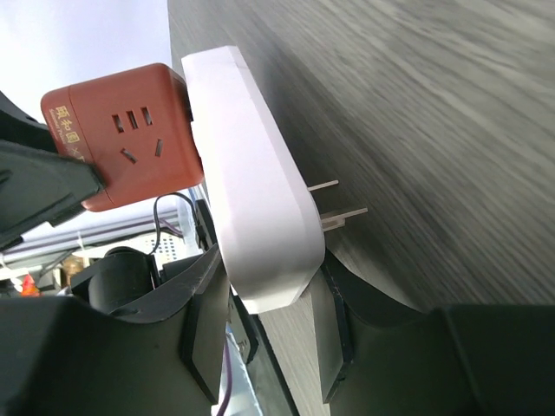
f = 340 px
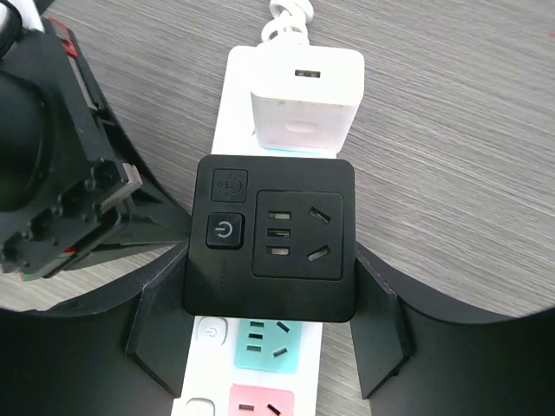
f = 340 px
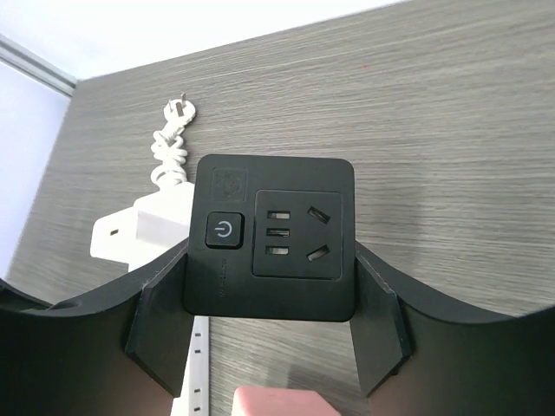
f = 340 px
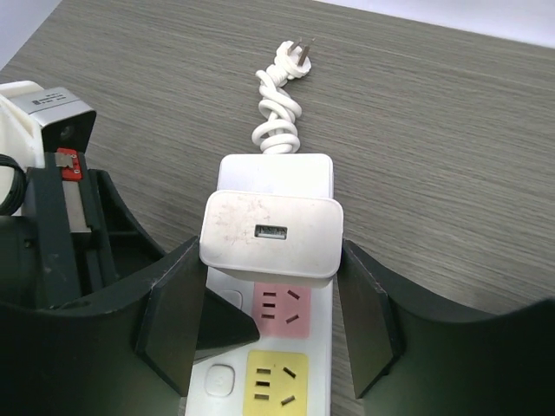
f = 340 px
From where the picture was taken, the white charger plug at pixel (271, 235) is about 12.7 cm away.
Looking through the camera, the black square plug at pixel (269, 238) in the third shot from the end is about 11.7 cm away.
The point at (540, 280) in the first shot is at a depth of 7.6 cm.
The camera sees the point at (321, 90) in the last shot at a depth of 28.4 cm.
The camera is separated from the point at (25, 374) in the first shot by 3.0 cm.
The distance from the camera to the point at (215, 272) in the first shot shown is 10.3 cm.
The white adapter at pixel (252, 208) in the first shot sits 10.4 cm from the camera.
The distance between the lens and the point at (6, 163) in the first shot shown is 14.2 cm.
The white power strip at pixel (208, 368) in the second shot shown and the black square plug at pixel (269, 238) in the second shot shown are 9.1 cm apart.
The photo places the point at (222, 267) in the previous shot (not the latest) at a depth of 11.5 cm.
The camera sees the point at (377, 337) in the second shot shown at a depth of 9.6 cm.
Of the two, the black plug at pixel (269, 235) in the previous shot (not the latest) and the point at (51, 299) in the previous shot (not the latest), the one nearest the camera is the black plug at pixel (269, 235) in the previous shot (not the latest).
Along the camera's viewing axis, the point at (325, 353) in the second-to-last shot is 24.0 cm out.
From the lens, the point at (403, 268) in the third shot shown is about 22.9 cm away.
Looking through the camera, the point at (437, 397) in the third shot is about 6.6 cm away.
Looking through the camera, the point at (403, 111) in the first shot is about 10.2 cm away.
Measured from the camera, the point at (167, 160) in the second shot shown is 24.0 cm away.
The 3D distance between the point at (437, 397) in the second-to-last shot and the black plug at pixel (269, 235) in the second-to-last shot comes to 6.8 cm.
